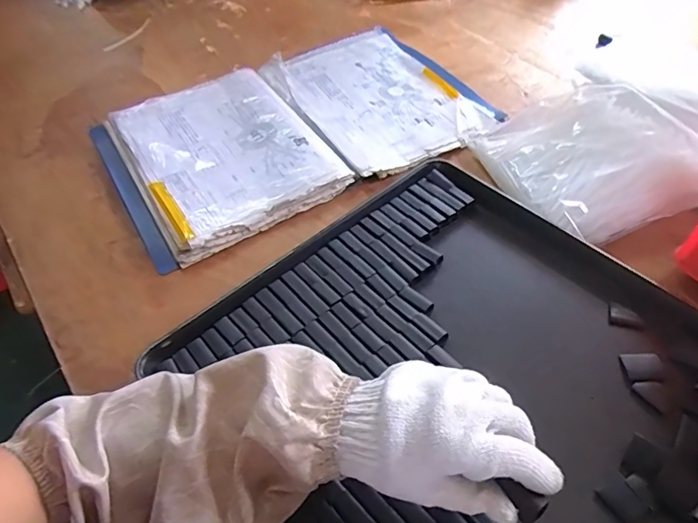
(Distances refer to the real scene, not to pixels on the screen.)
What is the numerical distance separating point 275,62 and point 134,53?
268 mm

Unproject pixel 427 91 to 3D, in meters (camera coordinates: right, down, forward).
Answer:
(0.115, -0.244, 0.695)

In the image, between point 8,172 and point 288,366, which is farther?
point 8,172

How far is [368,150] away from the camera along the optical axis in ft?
2.006

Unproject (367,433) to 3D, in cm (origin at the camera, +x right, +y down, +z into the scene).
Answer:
(1.2, 10.6, 29.0)

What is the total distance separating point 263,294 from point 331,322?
7.6 centimetres

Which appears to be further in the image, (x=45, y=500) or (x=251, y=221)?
(x=251, y=221)

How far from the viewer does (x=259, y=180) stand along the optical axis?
58.0 centimetres

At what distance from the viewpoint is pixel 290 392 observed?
30.6 centimetres

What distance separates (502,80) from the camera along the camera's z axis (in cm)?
72.5

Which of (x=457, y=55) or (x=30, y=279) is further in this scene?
(x=457, y=55)

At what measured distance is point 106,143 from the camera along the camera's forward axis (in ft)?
2.106

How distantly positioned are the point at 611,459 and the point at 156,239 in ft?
1.575

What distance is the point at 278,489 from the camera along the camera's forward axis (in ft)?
1.049

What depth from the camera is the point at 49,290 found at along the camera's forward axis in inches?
20.15

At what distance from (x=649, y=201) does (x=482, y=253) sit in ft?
0.599

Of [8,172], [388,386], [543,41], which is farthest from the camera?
[543,41]

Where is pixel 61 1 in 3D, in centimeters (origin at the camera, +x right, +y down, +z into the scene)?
(-54.2, -49.1, 97.1)

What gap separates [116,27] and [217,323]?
2.476 feet

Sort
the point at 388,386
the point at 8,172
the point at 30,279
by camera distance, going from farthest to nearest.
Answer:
the point at 8,172 > the point at 30,279 > the point at 388,386

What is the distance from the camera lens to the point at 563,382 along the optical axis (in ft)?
1.315

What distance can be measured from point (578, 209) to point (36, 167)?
2.178 feet

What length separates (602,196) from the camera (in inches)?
19.45
